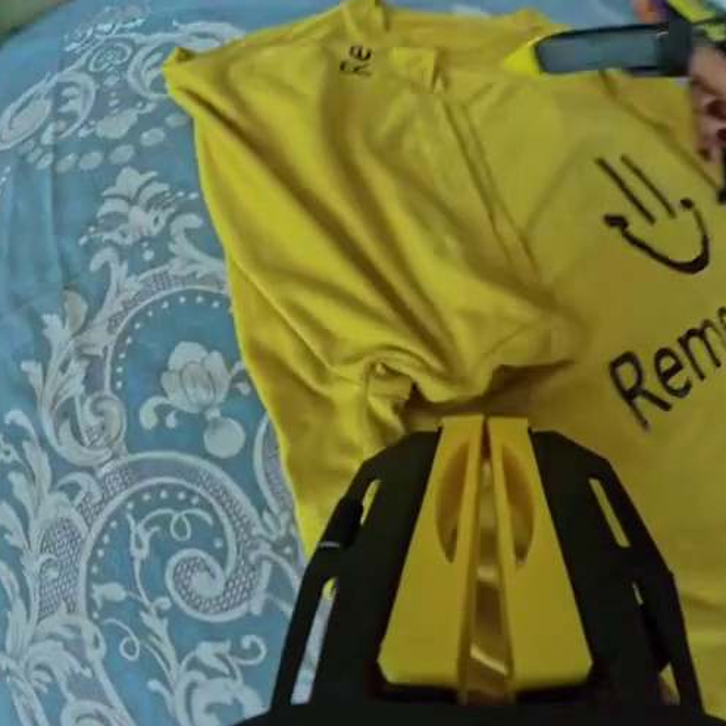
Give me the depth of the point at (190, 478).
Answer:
24.3 cm.
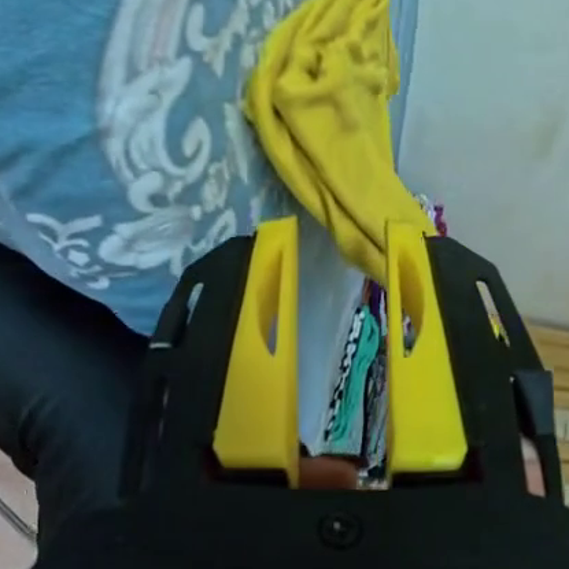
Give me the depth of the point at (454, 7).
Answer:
102.3 cm.
